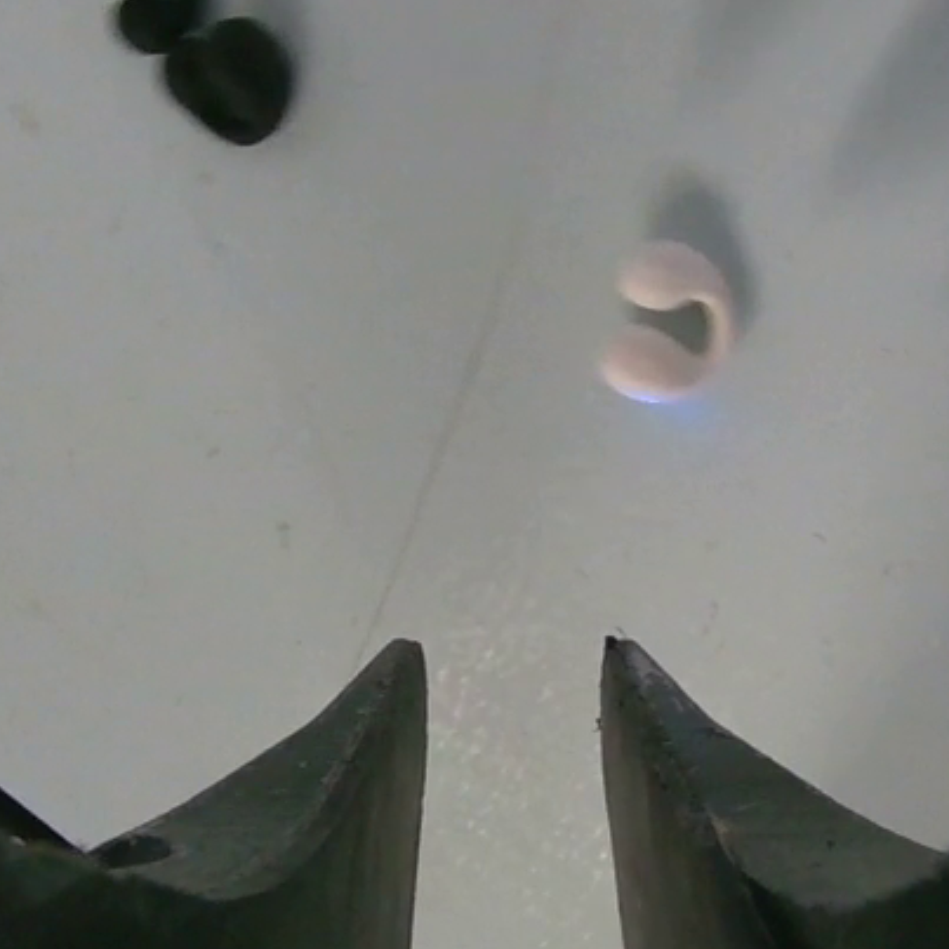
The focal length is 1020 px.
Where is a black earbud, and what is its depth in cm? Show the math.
Pixel: (227, 67)
Opposite edges: (191, 34), (279, 122)
Apparent size = √((279 − 191)² + (122 − 34)²) = 124 px
True size ≈ 2.3 cm
Depth = focal length × true size / apparent size = 1020 × 2.3 / 124 = 18.9 cm
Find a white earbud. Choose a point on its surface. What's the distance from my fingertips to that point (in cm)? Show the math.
Where the fingertips would meet: at (513, 658), depth ≈ 14.9 cm
White earbud: at (658, 370), depth ≈ 18.2 cm
Ahead = object depth − fingertip depth = 18.2 − 14.9 = 3.3 cm
Right of the fingertips ≈ 2.6 cm
Down from the fingertips ≈ -4.8 cm
Distance = √(ahead² + right² + down²) = √(3.3² + 2.6² + (-4.8)²) = 6.4 cm
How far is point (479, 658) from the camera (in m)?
0.242
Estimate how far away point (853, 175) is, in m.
0.162
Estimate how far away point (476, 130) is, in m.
0.185
